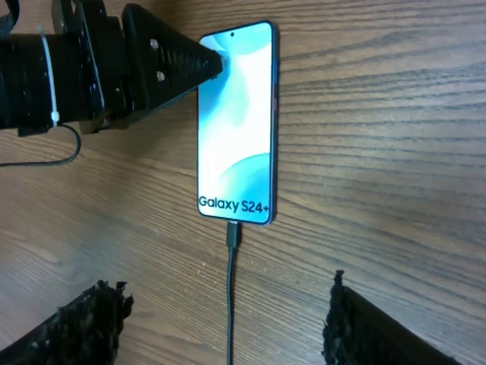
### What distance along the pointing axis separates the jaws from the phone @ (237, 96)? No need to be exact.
I'd say 0.20 metres.

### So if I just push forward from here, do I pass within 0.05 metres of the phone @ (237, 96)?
Yes

